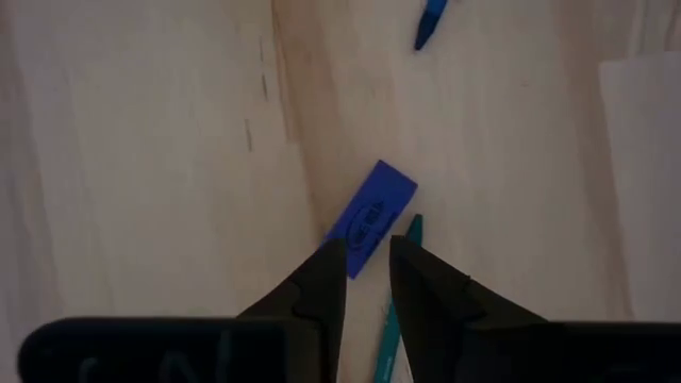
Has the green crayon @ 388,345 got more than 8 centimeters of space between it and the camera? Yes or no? Yes
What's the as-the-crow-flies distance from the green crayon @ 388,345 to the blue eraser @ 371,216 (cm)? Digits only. 6.0
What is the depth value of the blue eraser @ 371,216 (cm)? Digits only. 14.9
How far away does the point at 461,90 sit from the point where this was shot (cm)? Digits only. 15.4
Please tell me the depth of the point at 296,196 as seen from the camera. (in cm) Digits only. 15.3
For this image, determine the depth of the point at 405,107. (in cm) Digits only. 15.4
